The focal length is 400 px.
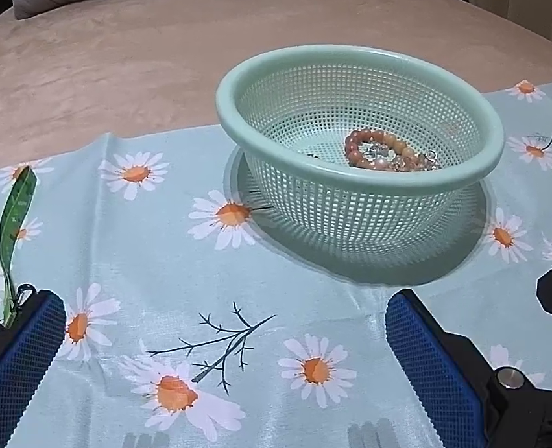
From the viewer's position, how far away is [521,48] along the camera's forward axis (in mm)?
586

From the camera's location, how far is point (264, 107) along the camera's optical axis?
13.04 inches

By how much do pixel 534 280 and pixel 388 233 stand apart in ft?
0.395

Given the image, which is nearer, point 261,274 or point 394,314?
point 394,314

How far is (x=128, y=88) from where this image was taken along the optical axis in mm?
449

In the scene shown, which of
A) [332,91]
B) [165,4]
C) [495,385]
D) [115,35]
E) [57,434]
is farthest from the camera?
[165,4]

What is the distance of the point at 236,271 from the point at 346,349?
0.084 metres

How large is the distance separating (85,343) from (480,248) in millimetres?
269

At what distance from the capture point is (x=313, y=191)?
22.3cm

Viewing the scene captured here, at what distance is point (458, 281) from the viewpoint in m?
0.246

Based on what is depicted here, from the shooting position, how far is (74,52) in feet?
1.951

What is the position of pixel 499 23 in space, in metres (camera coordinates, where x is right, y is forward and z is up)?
(0.528, 0.727, 0.431)

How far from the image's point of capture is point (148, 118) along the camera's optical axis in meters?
0.385

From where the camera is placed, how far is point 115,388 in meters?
0.191

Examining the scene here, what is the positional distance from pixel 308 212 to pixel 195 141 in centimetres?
15.4

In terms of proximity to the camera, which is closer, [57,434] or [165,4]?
[57,434]

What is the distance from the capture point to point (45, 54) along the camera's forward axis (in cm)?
61.7

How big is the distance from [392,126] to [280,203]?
0.167m

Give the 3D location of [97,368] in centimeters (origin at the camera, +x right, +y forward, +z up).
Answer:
(-9.6, 19.8, -8.3)

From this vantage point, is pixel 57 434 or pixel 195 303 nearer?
pixel 57 434

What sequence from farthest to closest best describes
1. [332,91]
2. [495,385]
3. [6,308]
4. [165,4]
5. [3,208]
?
[165,4], [332,91], [3,208], [6,308], [495,385]

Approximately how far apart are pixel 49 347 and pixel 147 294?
143mm

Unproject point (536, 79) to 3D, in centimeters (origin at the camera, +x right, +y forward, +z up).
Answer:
(39.5, 47.2, 19.6)
